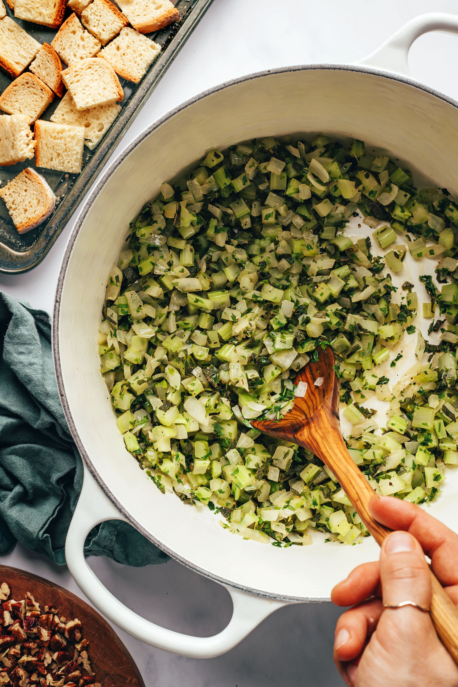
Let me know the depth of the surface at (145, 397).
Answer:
approximately 41.3 centimetres
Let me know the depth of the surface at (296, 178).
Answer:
approximately 42.0 centimetres
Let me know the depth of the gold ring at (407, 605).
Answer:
approximately 27.2 centimetres
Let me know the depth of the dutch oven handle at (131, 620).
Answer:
approximately 34.1 centimetres
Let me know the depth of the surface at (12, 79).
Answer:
approximately 46.7 centimetres
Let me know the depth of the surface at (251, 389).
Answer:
approximately 41.7 centimetres
